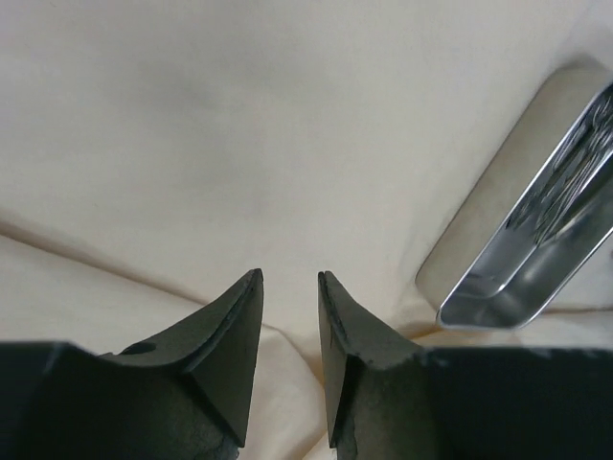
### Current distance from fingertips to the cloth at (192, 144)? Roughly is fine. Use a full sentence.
The straight-line distance between the gripper tips and the cloth at (192, 144) is 11 cm.

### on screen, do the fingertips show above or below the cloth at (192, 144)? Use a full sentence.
The fingertips appear below the cloth at (192, 144) in the picture.

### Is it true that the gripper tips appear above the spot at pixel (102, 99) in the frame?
No.

